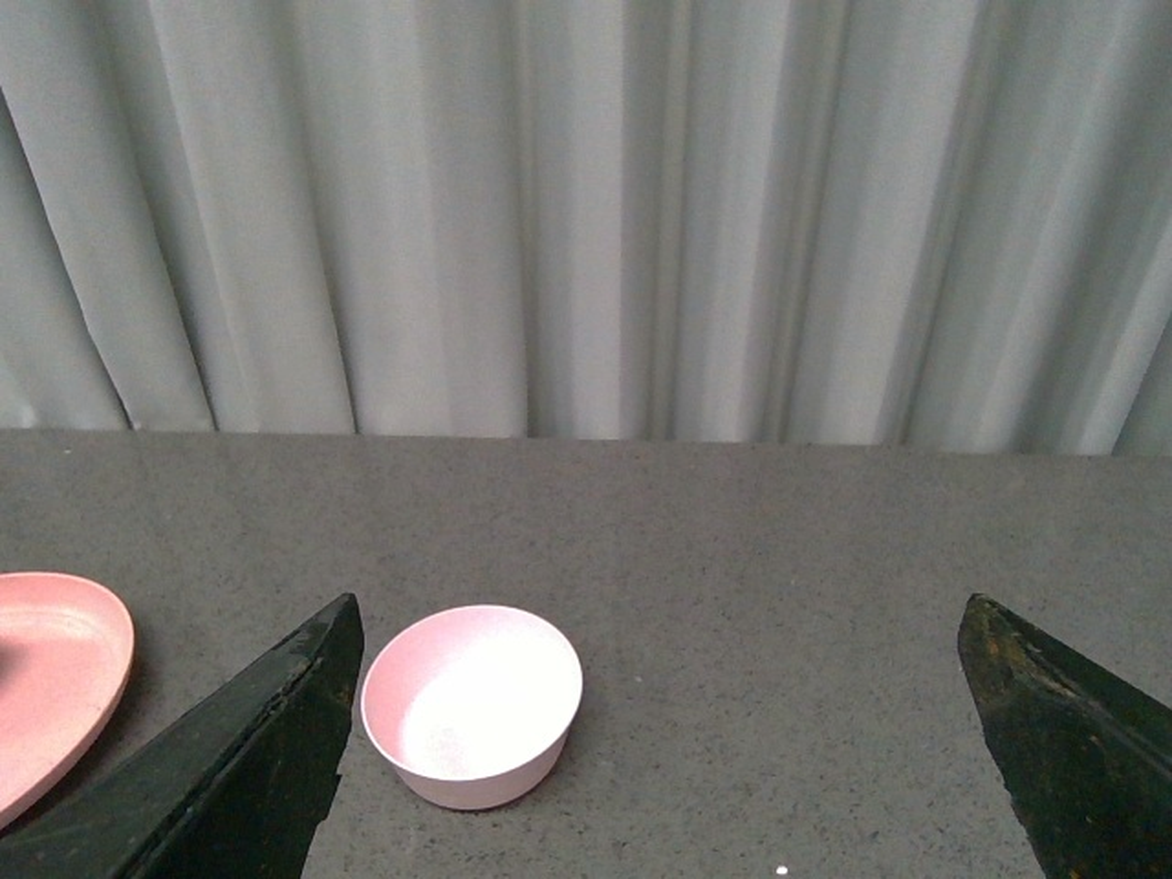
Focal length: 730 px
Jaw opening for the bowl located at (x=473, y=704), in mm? Something like 118 millimetres.
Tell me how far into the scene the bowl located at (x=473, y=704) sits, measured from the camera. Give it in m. Around 0.448 metres.
